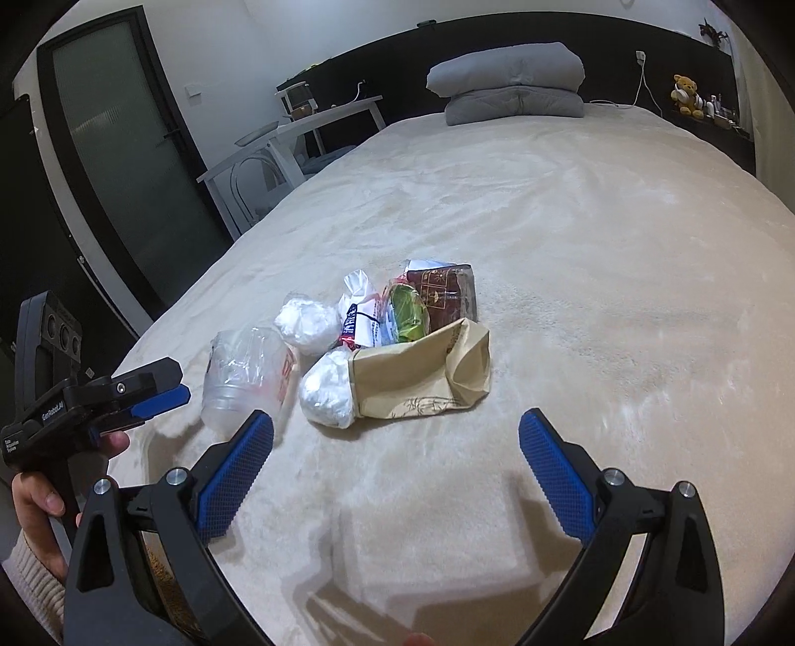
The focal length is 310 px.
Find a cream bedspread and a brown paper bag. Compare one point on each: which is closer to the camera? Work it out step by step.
Cream bedspread: at (633, 265), depth ≈ 21.9 cm
Brown paper bag: at (437, 373), depth ≈ 19.5 cm
Compare the depths: 19.5 < 21.9
Closer to the camera: brown paper bag
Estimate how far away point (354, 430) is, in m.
0.203
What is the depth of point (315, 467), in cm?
18.9
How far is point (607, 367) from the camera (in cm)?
17.1
